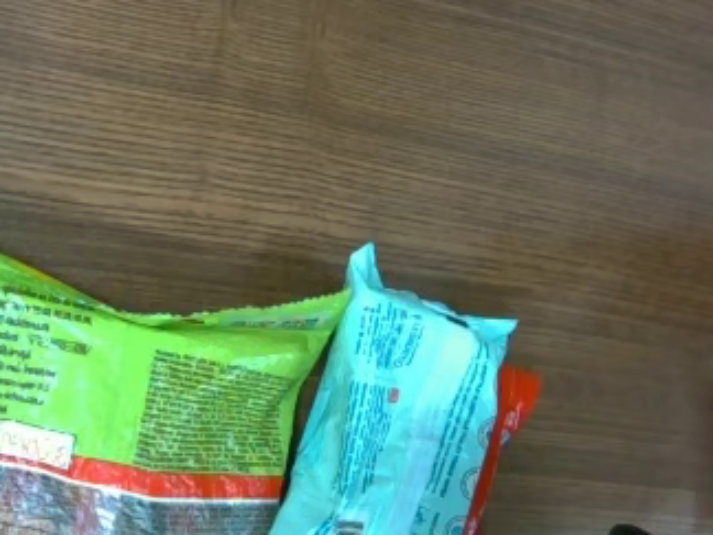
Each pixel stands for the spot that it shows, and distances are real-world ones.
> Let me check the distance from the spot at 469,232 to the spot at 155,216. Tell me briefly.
~5.1 inches
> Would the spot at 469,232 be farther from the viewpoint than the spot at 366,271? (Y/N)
Y
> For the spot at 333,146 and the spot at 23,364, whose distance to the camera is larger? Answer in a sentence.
My answer is the spot at 333,146.
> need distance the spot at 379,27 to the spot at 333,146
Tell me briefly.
roughly 2.0 inches
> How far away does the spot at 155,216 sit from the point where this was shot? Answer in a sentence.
Its depth is about 10.0 inches.
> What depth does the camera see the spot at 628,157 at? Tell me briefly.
13.5 inches.
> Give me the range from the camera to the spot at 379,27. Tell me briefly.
Somewhere near 11.5 inches.
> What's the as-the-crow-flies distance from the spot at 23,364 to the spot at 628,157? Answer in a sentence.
My estimate is 10.7 inches.
